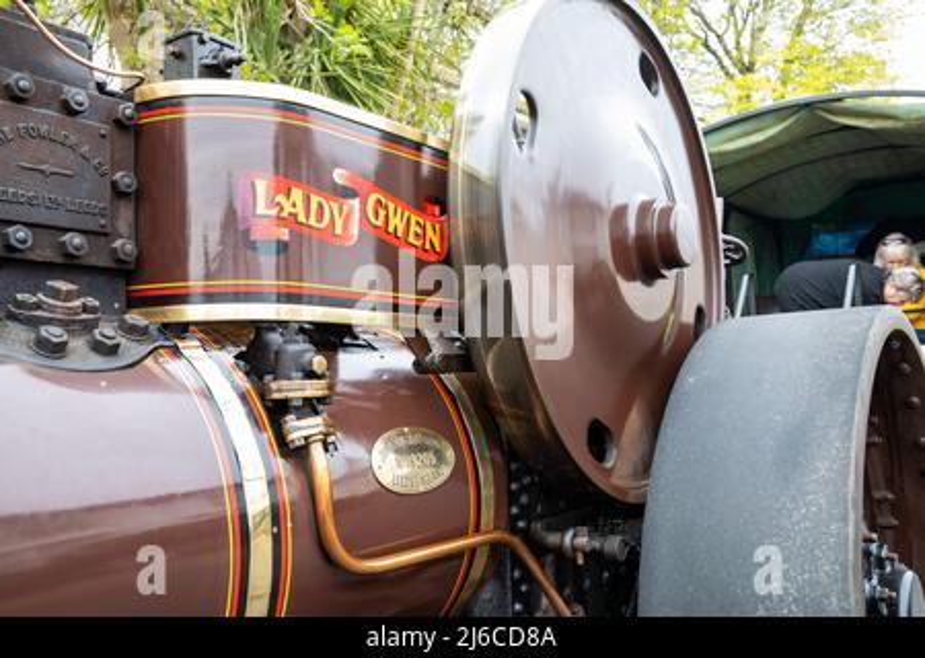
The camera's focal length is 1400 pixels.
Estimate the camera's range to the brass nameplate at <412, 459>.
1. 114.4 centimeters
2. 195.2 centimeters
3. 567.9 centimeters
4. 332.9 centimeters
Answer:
4.
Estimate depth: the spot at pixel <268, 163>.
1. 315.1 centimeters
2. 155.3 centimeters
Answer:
1.
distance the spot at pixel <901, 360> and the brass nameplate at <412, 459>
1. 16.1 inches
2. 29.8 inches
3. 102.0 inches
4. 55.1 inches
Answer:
4.
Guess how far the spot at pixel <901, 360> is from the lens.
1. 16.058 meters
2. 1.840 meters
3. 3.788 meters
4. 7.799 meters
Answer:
3.
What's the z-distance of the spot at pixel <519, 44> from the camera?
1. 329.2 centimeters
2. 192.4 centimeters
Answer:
1.
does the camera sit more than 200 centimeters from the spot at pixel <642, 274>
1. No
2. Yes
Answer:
2.
